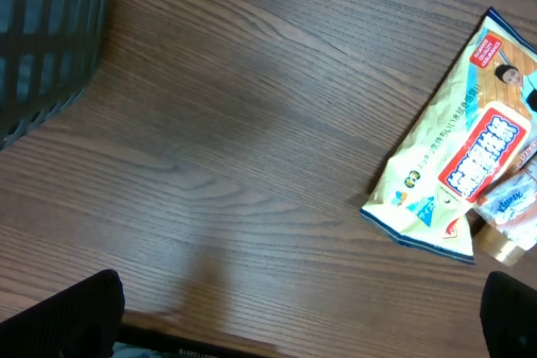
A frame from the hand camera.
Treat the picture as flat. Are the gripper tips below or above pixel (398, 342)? above
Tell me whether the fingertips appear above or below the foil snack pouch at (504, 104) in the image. below
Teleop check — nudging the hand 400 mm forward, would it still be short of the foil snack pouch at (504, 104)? no
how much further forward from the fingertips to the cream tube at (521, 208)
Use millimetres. 226
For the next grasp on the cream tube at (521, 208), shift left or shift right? right
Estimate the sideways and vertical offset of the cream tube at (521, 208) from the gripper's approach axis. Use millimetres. right by 229 and down by 120
